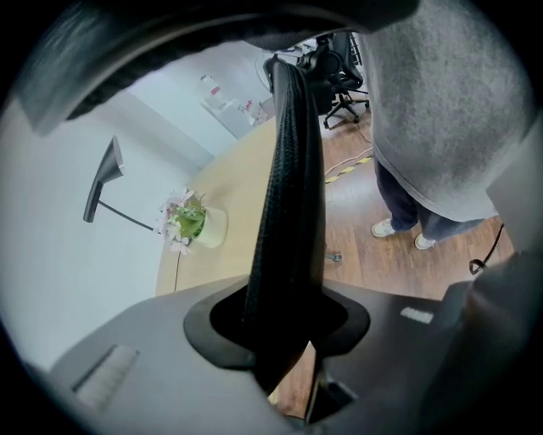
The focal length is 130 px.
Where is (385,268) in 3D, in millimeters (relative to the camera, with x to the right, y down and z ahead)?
(706, 350, 623)

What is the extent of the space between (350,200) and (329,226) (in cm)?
27.0

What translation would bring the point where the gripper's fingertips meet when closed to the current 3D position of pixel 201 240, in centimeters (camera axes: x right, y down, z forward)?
(-22.1, 2.7, 23.5)

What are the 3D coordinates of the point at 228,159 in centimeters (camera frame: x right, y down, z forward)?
(-23.1, -27.3, 60.7)

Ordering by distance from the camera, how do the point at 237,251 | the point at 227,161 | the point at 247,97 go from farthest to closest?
the point at 247,97
the point at 227,161
the point at 237,251

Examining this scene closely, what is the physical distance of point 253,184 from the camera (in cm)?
39.9

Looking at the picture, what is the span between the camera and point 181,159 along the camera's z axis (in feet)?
3.426

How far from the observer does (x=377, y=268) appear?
65.3 centimetres

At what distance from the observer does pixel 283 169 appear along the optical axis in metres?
0.073

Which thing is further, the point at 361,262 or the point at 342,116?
the point at 342,116

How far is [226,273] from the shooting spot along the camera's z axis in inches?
12.34

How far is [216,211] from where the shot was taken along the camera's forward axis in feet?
1.257

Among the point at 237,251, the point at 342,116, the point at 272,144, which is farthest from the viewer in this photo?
the point at 342,116

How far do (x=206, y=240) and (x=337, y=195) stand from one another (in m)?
0.996

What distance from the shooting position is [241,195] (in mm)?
411

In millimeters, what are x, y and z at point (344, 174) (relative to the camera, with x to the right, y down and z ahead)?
(623, -336, 1021)

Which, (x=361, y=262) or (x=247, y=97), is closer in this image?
(x=361, y=262)

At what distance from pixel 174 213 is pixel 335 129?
5.566 ft

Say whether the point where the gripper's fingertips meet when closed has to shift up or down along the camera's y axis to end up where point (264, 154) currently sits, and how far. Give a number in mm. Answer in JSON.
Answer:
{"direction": "up", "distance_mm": 265}

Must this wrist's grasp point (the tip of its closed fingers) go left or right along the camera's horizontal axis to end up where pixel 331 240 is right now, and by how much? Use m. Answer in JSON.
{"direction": "right", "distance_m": 0.419}

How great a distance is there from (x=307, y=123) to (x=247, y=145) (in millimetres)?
556

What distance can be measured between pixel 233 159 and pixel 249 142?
110 millimetres

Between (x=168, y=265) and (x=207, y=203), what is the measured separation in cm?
44.9

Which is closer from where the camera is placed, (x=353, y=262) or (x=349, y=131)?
(x=353, y=262)

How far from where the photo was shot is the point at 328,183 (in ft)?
3.537

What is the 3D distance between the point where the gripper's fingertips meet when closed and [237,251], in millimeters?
239

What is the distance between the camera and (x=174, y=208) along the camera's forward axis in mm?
266
